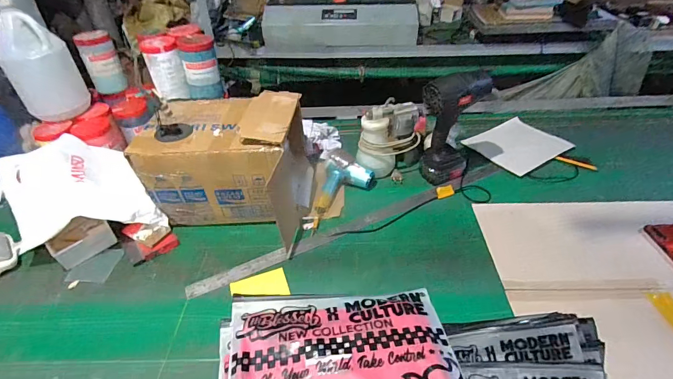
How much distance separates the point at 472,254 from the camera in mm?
802

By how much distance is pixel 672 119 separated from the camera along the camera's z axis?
3.980 ft

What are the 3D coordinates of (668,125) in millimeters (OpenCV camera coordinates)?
(1104, -214, 1212)

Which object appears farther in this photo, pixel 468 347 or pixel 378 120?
pixel 378 120

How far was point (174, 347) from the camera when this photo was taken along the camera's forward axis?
680 mm

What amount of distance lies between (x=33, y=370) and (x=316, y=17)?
1.72 metres

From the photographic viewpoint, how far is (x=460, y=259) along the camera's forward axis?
0.80 metres

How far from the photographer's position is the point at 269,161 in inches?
30.83

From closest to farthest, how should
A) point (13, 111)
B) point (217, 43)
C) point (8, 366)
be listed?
point (8, 366) < point (13, 111) < point (217, 43)

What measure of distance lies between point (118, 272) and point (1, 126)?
2.322 ft

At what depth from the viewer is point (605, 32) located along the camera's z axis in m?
1.62

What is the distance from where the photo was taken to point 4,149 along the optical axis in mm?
1123

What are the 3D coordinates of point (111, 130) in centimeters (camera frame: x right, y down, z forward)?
(-65.0, -17.0, 105.3)

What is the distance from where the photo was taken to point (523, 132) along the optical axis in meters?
1.16

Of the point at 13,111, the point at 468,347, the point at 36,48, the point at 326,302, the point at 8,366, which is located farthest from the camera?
the point at 13,111

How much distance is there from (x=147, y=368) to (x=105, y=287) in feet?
0.82

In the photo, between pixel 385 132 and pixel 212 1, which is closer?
pixel 385 132

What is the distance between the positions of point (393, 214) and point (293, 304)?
0.51 m

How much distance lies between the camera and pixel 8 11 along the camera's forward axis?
0.92 metres

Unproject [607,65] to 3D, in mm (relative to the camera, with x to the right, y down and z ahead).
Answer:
(1233, -564, 1658)

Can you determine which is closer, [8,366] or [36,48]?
[8,366]

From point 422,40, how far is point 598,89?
2.785 ft

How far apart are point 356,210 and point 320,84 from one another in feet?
3.98
